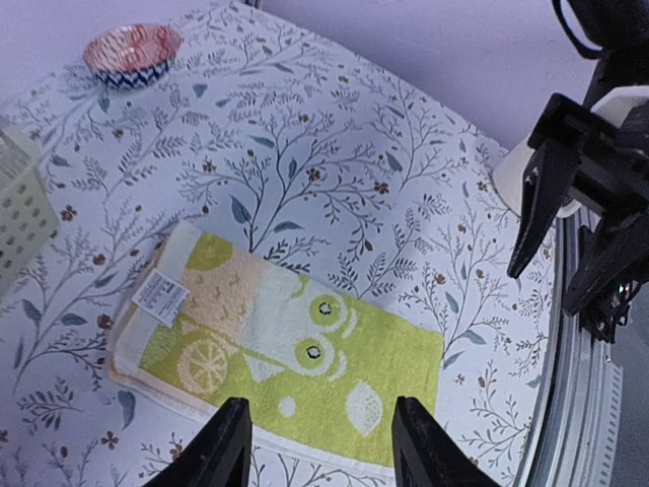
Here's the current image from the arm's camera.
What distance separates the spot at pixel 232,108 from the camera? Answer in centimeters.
37.4 cm
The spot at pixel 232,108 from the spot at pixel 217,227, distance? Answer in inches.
6.6 in
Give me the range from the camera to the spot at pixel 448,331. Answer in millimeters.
297 mm
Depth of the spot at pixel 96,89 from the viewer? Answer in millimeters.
336 mm
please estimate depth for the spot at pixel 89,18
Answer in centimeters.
33.8 cm
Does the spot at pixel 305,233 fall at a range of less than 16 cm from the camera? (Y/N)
N
